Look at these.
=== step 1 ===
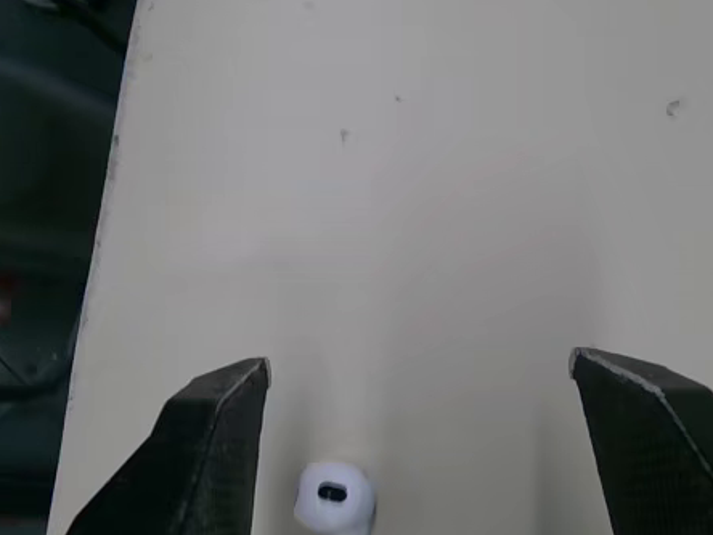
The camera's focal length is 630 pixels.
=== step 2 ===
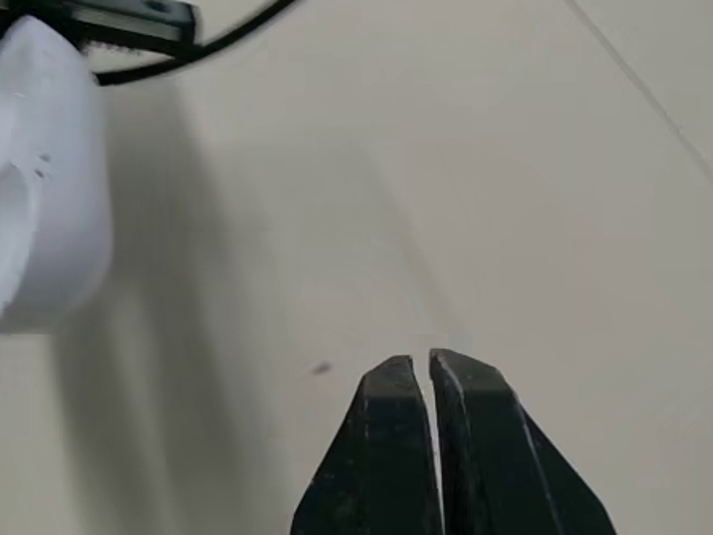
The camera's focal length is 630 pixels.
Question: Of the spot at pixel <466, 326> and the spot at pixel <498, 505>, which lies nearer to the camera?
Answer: the spot at pixel <498, 505>

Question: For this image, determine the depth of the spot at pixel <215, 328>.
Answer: That's 22.9 cm.

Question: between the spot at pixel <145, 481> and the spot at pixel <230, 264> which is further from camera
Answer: I'd go with the spot at pixel <230, 264>.

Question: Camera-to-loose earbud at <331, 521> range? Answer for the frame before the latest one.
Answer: It's about 13.4 cm away.

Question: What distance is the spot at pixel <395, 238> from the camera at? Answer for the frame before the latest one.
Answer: Roughly 14.6 cm from the viewpoint.

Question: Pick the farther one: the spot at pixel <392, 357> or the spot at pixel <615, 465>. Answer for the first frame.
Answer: The spot at pixel <392, 357> is the more distant one.

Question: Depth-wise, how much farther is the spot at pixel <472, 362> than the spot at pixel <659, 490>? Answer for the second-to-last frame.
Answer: The gap is 7.0 cm.

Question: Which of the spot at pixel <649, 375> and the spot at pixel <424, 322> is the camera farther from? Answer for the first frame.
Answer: The farther one is the spot at pixel <424, 322>.

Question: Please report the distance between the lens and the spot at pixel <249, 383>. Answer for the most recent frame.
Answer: It's about 21.8 cm away.

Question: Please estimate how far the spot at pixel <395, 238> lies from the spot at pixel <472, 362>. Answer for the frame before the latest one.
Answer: That's roughly 3.4 cm.

